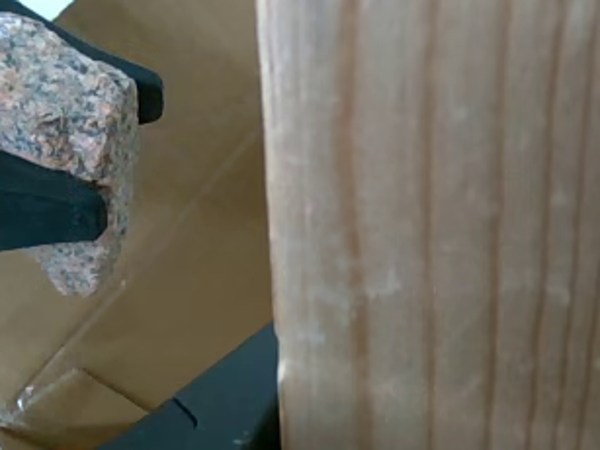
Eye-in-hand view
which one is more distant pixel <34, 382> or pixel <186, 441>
pixel <34, 382>
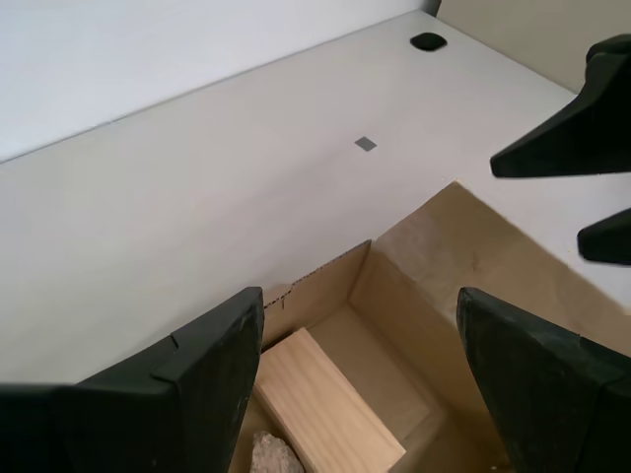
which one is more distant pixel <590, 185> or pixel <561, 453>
pixel <590, 185>
